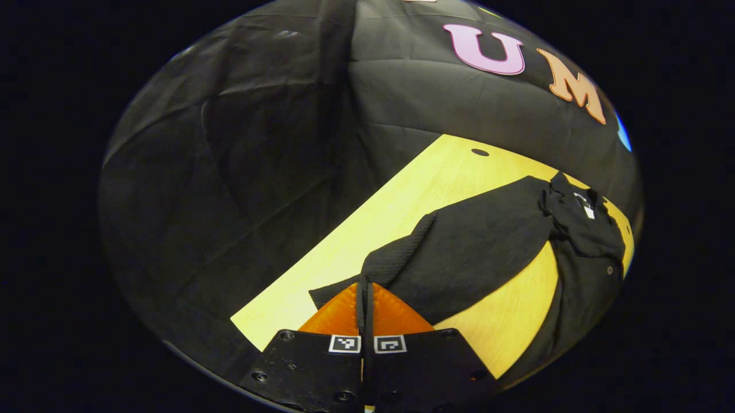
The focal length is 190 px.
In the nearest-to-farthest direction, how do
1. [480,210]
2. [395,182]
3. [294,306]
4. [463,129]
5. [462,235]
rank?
[294,306], [462,235], [480,210], [395,182], [463,129]

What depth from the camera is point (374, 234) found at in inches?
7.51

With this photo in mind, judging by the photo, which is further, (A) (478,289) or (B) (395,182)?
(B) (395,182)

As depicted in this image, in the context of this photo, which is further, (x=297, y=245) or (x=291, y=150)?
(x=297, y=245)

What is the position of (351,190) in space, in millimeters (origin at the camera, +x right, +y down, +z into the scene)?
(-71, -91, 784)

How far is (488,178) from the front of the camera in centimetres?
29.5

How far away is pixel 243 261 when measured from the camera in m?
0.378

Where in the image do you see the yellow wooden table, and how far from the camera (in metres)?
[402,201], 0.238 metres

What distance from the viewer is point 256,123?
0.313 metres

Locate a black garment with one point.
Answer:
(477,246)

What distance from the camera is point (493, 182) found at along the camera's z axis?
0.925ft

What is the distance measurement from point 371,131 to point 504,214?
0.645 m

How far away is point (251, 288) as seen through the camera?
1.329ft

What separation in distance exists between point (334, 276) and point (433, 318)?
3.76 inches

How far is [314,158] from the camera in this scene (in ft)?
1.692

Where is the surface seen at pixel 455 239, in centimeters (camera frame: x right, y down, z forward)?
(9.4, 3.8, 17.7)

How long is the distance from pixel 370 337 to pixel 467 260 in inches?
5.16

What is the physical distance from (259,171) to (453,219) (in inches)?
16.33

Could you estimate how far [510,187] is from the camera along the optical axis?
25.6 centimetres
